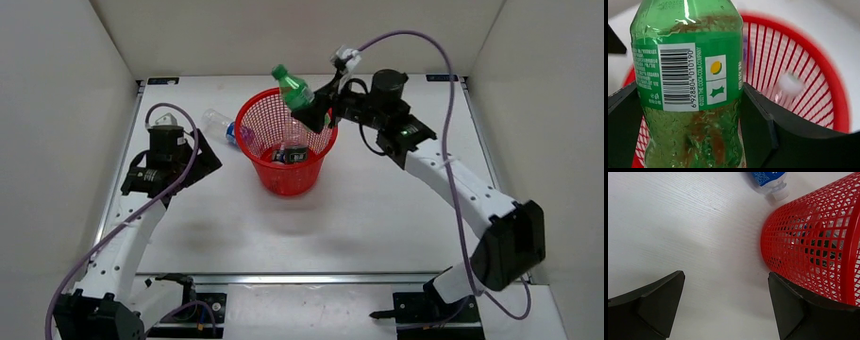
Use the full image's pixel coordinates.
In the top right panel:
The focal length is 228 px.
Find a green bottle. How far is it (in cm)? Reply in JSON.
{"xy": [684, 7], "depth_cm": 10.4}
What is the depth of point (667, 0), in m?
0.107
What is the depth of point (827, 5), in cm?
57.2
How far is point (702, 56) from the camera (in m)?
0.105
